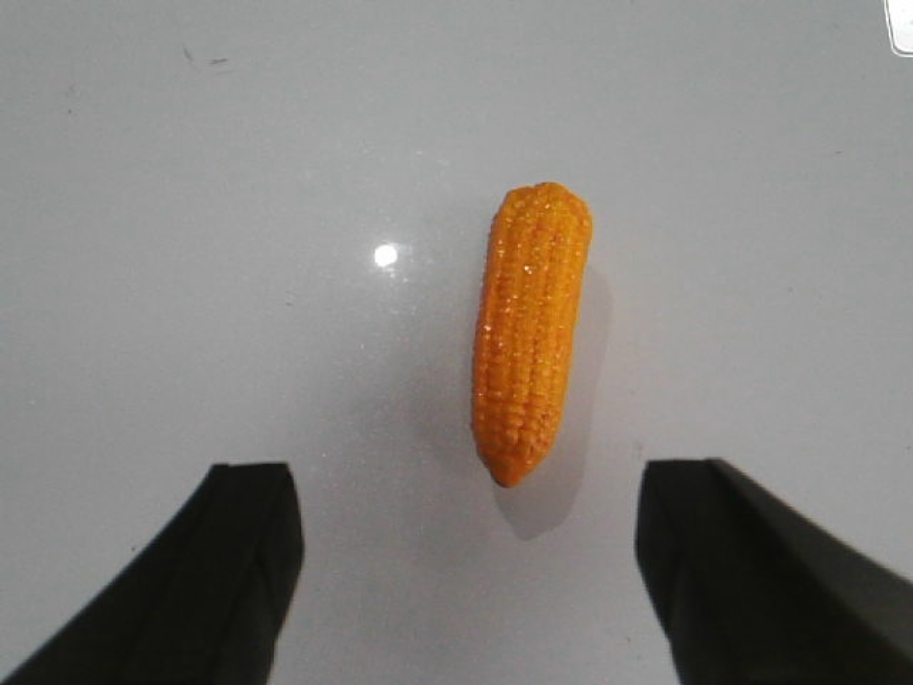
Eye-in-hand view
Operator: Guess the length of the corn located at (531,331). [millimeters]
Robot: approx. 135 millimeters
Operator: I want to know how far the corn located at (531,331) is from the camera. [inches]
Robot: approx. 11.4 inches
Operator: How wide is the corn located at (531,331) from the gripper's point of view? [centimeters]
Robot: approx. 4.2 centimeters
